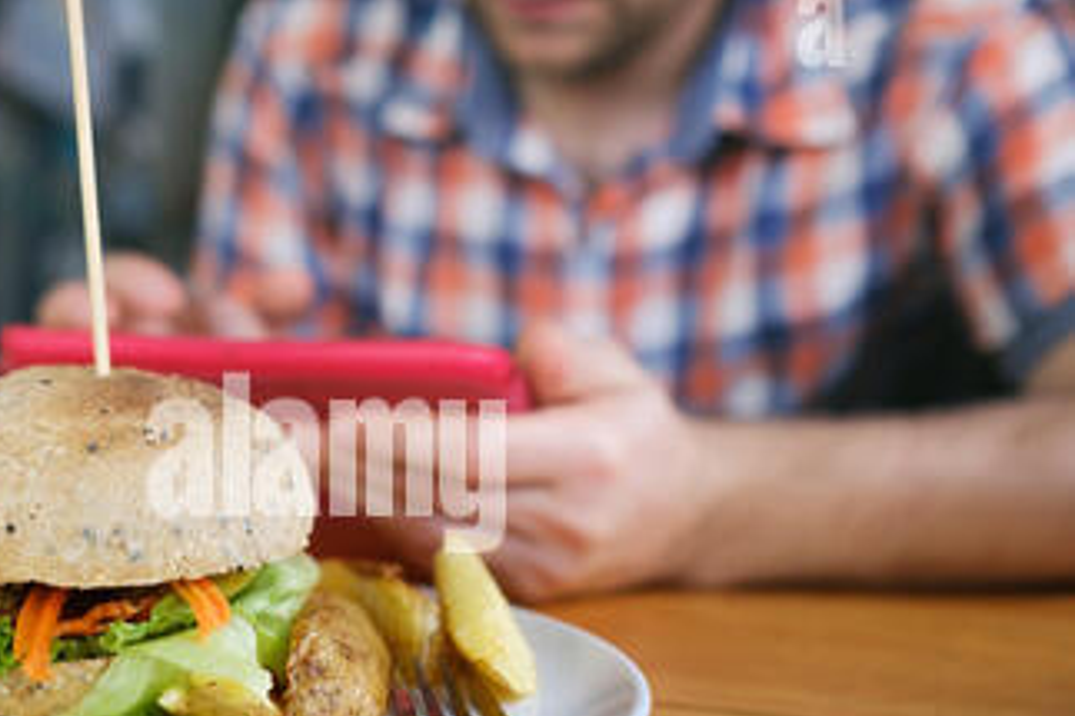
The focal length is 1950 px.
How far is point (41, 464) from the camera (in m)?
0.517
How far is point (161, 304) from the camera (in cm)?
79.4
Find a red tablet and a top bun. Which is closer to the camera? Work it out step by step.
Red tablet: at (294, 367), depth ≈ 61.8 cm
Top bun: at (78, 484), depth ≈ 51.2 cm
Depths: 51.2 < 61.8
Closer: top bun
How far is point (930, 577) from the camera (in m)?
0.772
